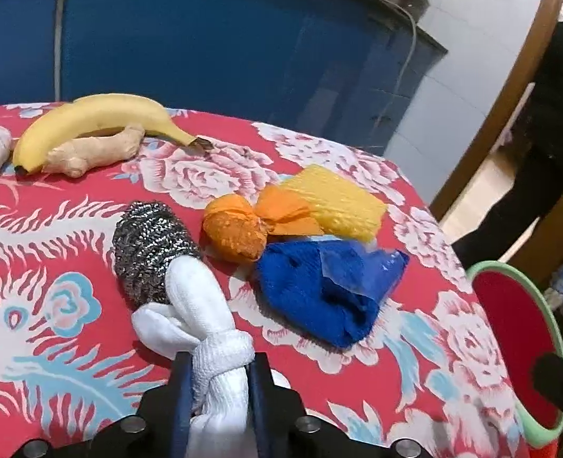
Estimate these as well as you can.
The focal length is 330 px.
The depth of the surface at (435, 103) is 44.7 in.
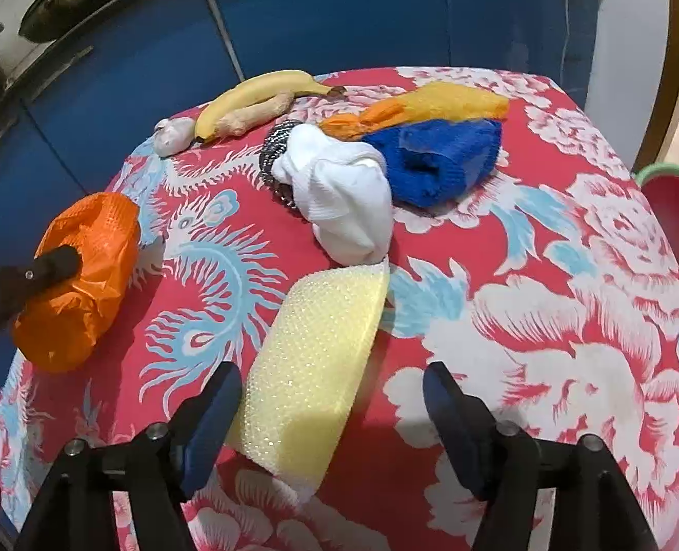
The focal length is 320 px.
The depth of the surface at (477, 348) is 4.9 in.
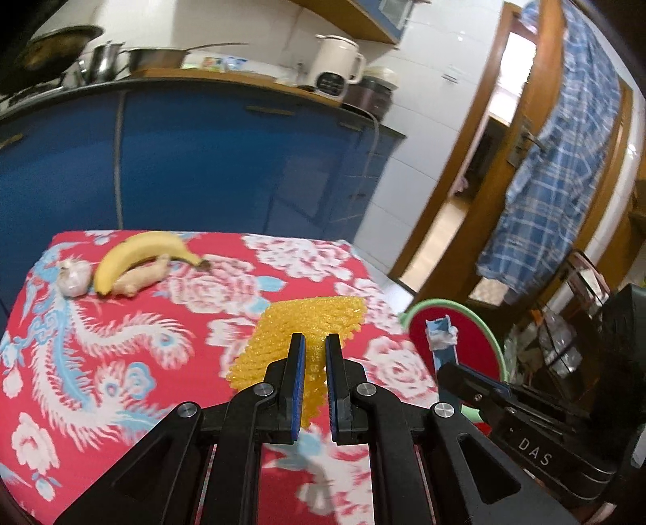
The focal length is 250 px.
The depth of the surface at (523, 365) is 28.4 in.
